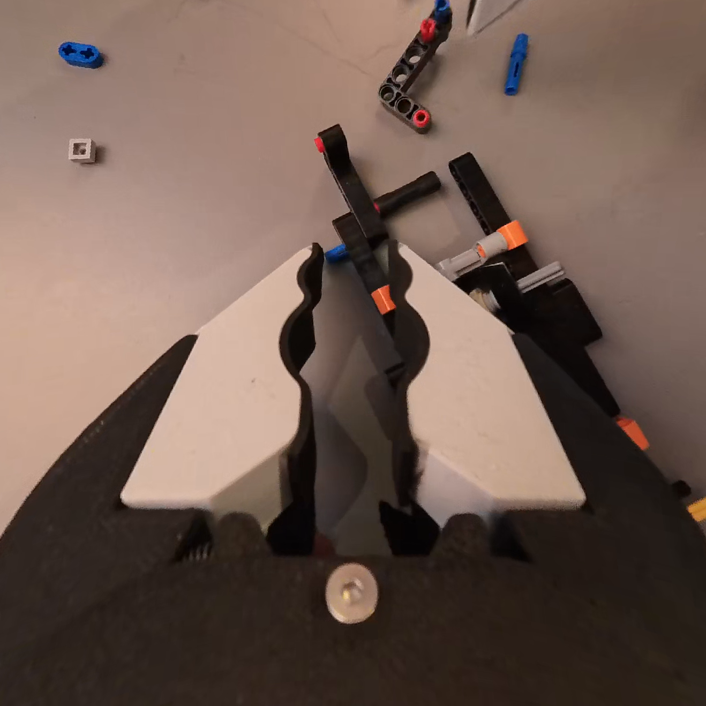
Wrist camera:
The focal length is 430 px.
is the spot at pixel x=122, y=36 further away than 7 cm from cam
Yes.
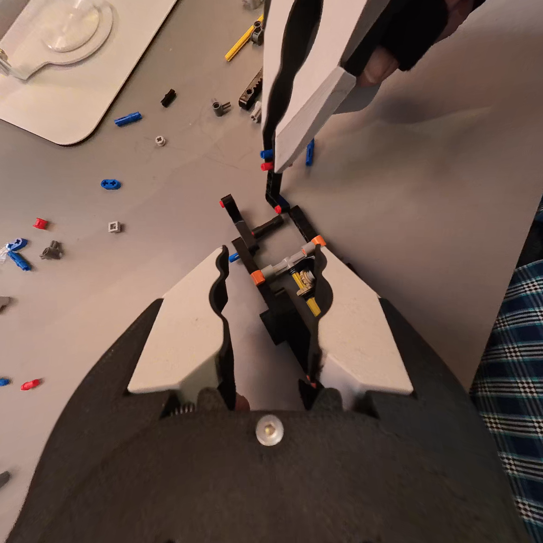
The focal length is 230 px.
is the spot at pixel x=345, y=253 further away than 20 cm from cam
No.
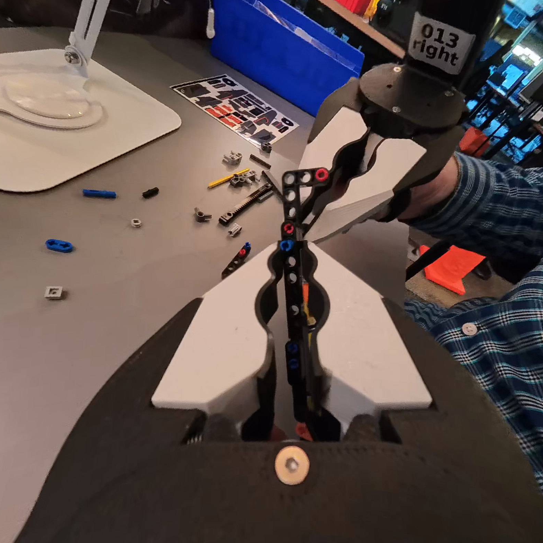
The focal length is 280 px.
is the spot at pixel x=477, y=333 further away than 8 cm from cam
Yes.
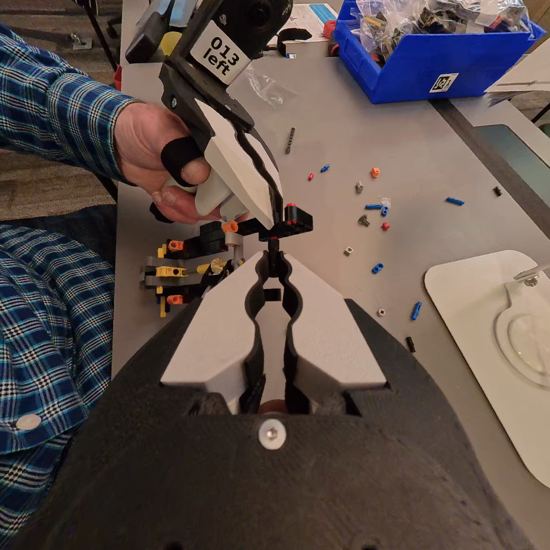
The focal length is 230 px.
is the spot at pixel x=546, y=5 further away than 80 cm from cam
Yes.
